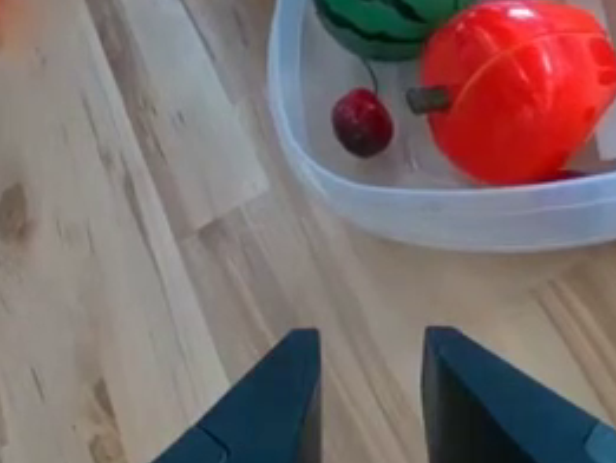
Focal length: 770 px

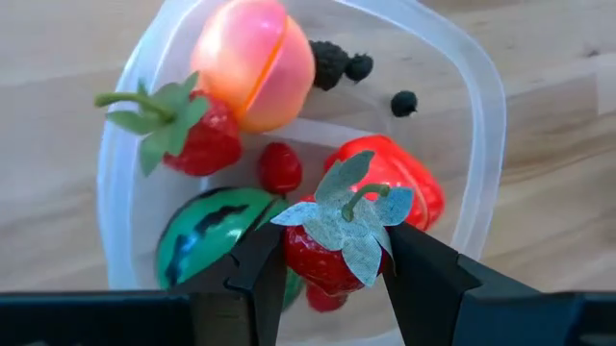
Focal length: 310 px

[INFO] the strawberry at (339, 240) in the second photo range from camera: 3.2 in.
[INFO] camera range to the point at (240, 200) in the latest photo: 5.3 in.
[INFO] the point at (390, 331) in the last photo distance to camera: 8.2 in.
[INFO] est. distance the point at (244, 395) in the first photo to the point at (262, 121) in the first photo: 9.7 in.
